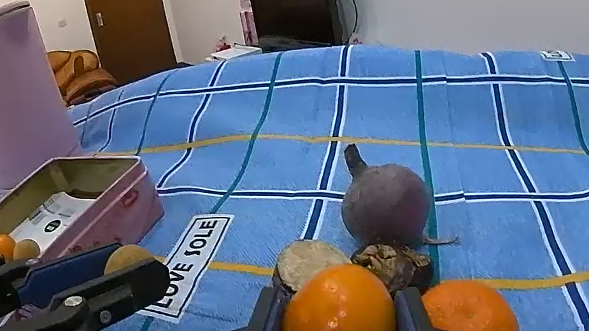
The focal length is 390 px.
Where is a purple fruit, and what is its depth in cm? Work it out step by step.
Position in the image: (386, 205)
Opposite edges: (346, 193), (430, 198)
Apparent span = √((430 − 346)² + (198 − 193)²) = 84 px
Real span ≈ 4.7 cm
Distance = focal length × real span ÷ apparent span = 390 × 4.7 ÷ 84 = 21.8 cm
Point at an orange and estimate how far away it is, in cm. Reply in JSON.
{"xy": [340, 321], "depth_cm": 10.3}
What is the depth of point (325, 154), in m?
0.331
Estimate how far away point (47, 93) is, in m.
0.376
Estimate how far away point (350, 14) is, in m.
1.749
